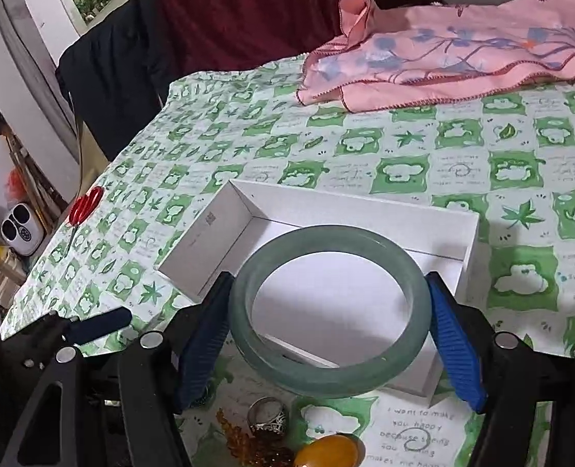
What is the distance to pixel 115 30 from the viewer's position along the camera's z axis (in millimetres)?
690

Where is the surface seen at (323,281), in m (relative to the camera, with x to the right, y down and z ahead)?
(0.023, 0.031, 0.203)

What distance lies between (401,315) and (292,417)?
8.5 cm

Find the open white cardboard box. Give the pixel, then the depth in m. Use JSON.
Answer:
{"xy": [207, 241], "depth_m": 0.241}

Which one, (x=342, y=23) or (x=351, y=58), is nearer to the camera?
(x=351, y=58)

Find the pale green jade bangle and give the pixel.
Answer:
(328, 311)

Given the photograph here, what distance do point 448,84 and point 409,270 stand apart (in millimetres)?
261

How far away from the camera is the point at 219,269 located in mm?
248

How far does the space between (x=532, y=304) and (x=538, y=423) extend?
6.8cm

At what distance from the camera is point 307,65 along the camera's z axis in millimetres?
417

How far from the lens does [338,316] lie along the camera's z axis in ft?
0.60

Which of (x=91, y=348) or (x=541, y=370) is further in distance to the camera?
(x=91, y=348)

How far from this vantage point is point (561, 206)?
0.15 m

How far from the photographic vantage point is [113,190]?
45.4 cm

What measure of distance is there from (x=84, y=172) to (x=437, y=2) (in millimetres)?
1184

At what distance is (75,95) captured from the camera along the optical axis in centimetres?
82.6

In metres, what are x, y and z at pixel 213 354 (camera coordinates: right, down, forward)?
(-0.023, 0.038, 0.091)

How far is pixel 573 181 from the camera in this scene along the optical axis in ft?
0.52

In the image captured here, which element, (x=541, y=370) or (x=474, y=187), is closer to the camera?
(x=541, y=370)
